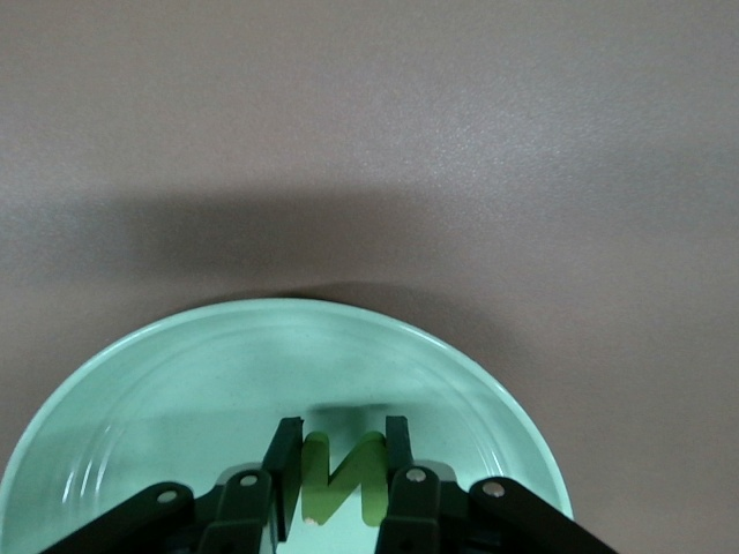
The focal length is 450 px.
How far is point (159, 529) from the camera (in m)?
0.100
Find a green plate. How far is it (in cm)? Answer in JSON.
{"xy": [183, 403], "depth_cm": 16.4}
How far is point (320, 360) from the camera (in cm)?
16.0
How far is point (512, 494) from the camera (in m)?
0.106
